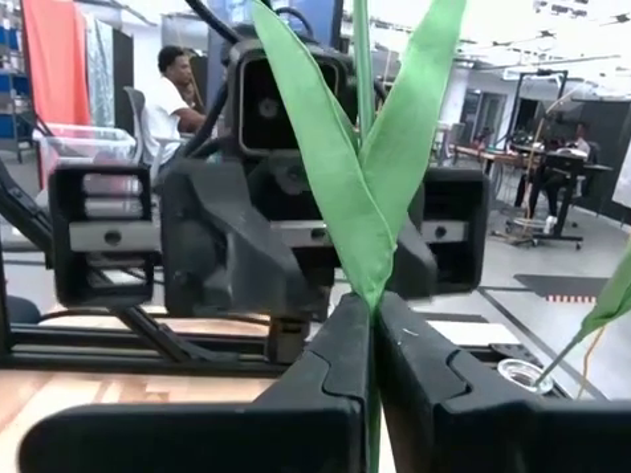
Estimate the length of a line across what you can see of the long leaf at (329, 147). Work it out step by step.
True size ≈ 1.4 cm
Endpoints: (303, 159), (351, 139)
Size in pixels = sqrt((351 - 303)^2 + (159 - 139)^2) = 52 px
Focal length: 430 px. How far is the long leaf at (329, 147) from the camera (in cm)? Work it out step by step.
Distance from the camera = focal length * true size / size in pixels = 430 * 1.4 / 52 = 11.6 cm
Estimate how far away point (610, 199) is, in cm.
567.9
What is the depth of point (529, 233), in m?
4.913
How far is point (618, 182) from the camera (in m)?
5.594
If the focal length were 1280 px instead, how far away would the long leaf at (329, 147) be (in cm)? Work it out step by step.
Distance from the camera = focal length * true size / size in pixels = 1280 * 1.4 / 52 = 34.5 cm
